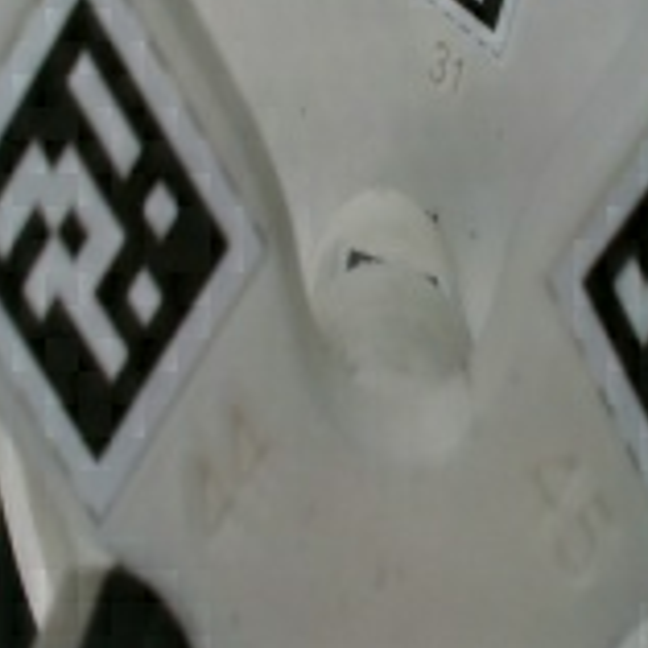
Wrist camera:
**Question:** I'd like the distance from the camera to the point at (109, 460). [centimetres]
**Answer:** That's 7.3 centimetres.

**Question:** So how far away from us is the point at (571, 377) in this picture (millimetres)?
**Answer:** It's roughly 68 millimetres from the lens.

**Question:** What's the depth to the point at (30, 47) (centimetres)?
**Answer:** 6.7 centimetres from the camera.

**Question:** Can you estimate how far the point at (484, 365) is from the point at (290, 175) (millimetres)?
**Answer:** roughly 114 millimetres

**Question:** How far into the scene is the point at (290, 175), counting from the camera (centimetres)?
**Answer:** About 17.9 centimetres from the camera.

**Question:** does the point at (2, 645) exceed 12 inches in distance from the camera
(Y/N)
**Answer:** N

